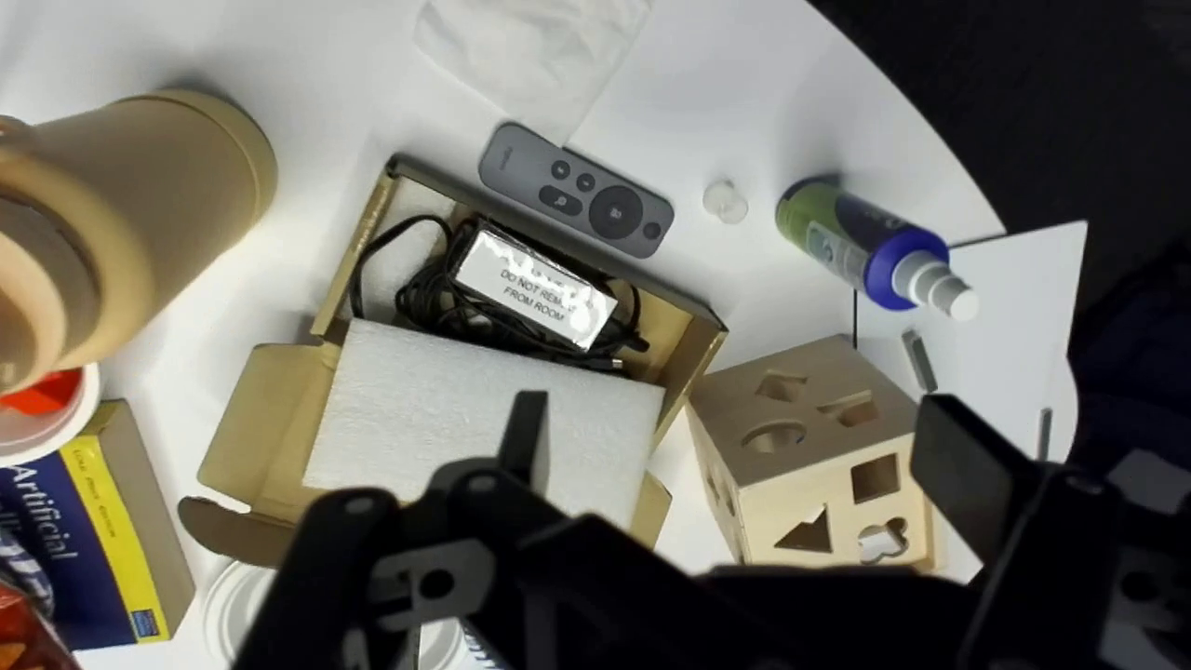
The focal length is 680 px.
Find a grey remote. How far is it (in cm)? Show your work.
Pixel: (531, 170)
Edges: (488, 148), (662, 237)
Apparent size = sqrt((662 - 488)**2 + (237 - 148)**2) = 195 px
Real size ~ 13.9 cm
Distance = focal length * real size / apparent size = 680 * 13.9 / 195 = 48.5 cm
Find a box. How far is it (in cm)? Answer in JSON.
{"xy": [258, 454], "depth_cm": 44.2}
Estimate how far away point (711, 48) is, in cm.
45.5
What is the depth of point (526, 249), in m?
0.441
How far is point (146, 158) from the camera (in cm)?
29.9
